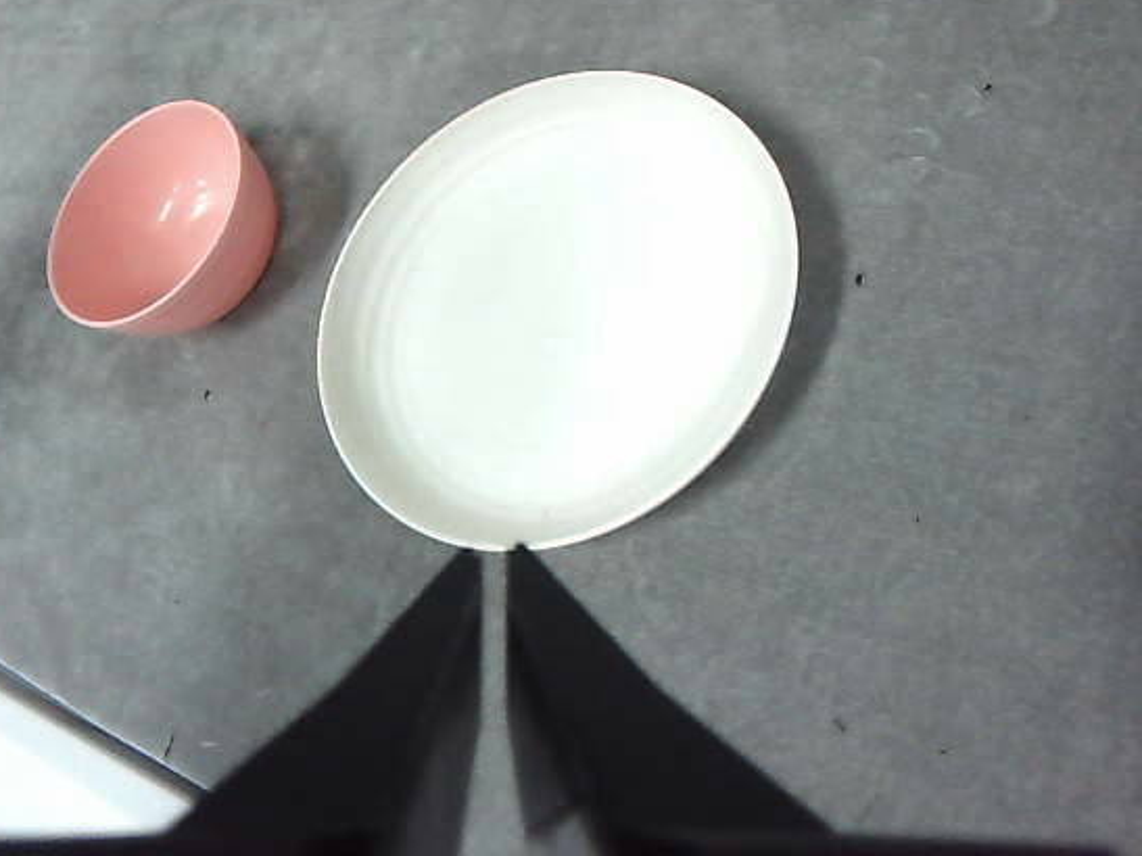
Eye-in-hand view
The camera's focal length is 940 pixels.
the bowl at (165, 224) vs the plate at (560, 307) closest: plate
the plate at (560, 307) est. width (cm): 19.9
